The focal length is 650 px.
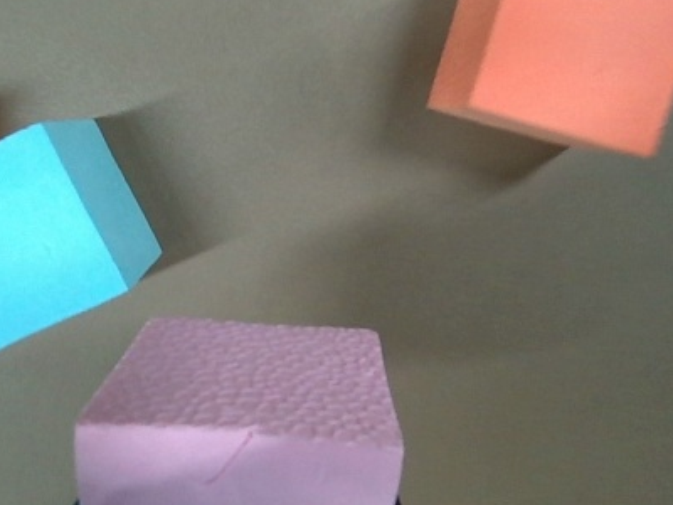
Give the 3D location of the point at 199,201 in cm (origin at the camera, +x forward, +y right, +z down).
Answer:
(26.7, -5.7, -2.1)

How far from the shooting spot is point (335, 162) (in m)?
0.268

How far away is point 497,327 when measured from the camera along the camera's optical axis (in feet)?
0.944

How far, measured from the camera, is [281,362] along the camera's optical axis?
0.499ft

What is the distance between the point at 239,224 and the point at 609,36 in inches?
5.87

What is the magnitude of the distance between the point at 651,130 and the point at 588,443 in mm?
154

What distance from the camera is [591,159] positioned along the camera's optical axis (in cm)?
27.6

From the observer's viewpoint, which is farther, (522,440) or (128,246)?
(522,440)

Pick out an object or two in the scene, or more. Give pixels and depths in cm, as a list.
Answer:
- pale pink block (238, 492): 12.1 cm

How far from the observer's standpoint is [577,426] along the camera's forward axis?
0.987 ft

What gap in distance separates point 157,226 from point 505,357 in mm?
161

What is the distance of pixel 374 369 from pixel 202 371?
40 mm

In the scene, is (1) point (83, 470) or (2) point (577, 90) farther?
(2) point (577, 90)

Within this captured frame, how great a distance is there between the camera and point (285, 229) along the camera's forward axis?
10.71 inches

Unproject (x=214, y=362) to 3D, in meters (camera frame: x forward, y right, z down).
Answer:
(0.149, -0.028, 0.026)

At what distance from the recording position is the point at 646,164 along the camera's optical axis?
0.278m

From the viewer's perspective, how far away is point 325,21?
0.840 feet

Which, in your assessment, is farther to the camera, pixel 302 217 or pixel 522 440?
pixel 522 440
